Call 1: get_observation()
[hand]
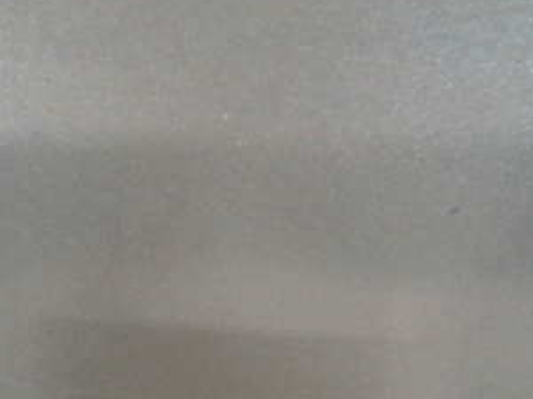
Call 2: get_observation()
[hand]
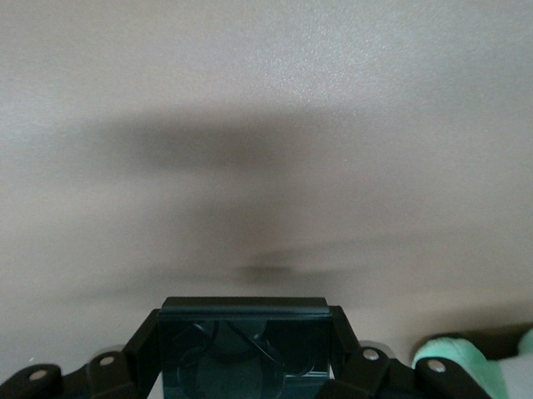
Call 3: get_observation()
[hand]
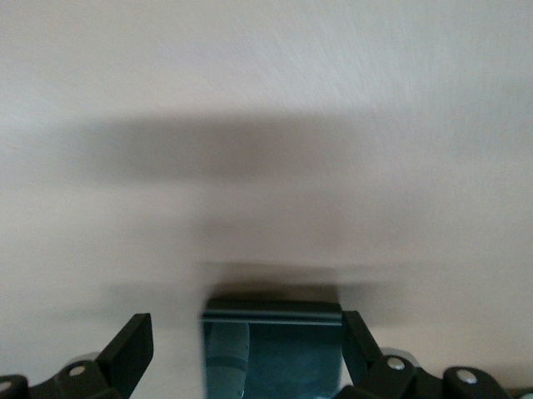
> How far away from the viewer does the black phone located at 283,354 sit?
159 mm
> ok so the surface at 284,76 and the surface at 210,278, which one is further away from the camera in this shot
the surface at 210,278
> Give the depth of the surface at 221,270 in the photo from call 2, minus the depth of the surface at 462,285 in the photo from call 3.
25 mm
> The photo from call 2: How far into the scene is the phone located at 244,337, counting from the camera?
135 mm
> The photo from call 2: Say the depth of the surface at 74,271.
179 mm
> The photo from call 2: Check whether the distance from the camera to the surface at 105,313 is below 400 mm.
yes
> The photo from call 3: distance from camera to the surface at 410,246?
148 mm
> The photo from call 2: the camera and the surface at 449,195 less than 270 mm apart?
yes
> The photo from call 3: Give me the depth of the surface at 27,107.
137 mm
